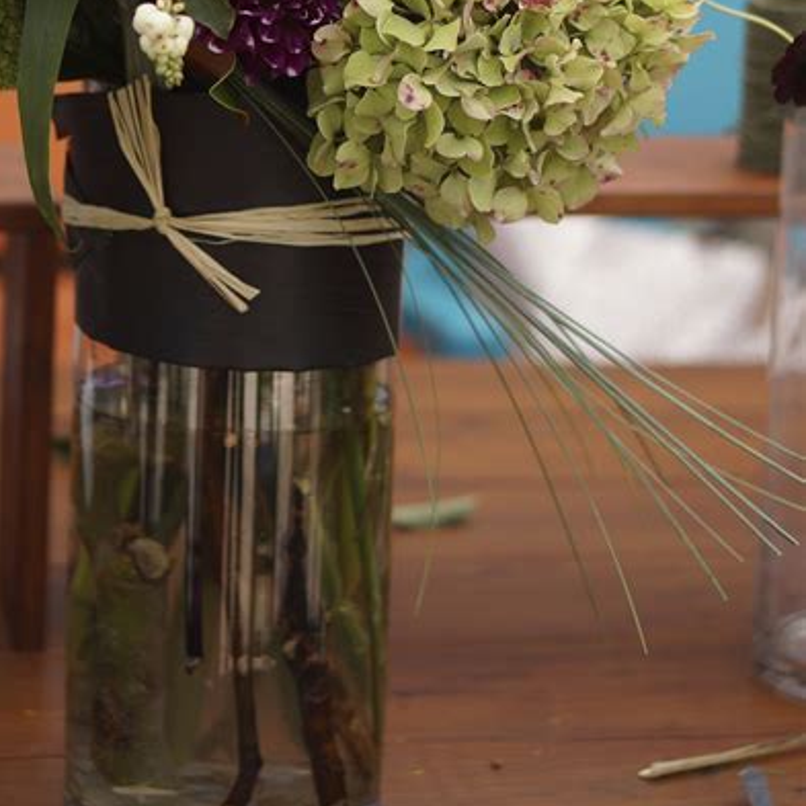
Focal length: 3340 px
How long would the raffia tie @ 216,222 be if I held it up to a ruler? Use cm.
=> 11.5
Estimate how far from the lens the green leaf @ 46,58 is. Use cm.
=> 111.2
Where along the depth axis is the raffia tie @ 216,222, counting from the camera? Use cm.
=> 115.3
